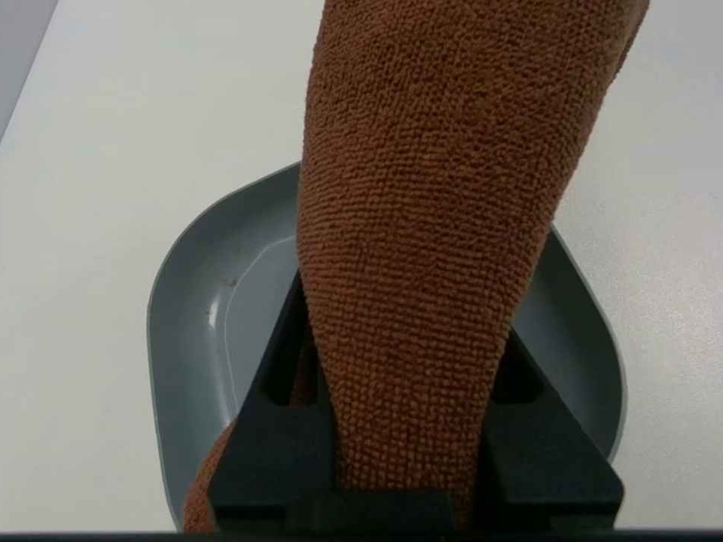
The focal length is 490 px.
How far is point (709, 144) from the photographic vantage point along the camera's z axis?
16.8 cm

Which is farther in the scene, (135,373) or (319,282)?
(135,373)

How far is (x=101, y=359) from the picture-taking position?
19.5 cm

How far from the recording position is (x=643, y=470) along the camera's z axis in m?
0.135

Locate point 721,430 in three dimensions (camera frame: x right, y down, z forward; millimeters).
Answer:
(98, 43, 134)

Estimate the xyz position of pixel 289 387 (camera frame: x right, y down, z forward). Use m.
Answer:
(-0.013, 0.021, 0.087)

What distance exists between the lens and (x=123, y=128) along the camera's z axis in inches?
9.91

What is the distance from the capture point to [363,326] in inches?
2.87

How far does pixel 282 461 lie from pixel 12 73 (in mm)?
333

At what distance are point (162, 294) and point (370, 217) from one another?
0.413ft

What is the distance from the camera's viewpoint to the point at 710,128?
170 mm

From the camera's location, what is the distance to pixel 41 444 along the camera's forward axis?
7.36 inches

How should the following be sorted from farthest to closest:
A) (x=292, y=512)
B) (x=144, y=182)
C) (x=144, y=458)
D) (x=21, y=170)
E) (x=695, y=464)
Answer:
(x=21, y=170) → (x=144, y=182) → (x=144, y=458) → (x=695, y=464) → (x=292, y=512)

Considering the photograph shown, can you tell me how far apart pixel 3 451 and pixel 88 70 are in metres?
0.216

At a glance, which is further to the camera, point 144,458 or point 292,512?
point 144,458

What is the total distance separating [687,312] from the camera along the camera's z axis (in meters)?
0.148

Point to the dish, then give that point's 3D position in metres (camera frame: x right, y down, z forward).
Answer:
(196, 300), at (-0.063, 0.011, 0.183)

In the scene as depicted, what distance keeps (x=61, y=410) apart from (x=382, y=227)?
0.184 m
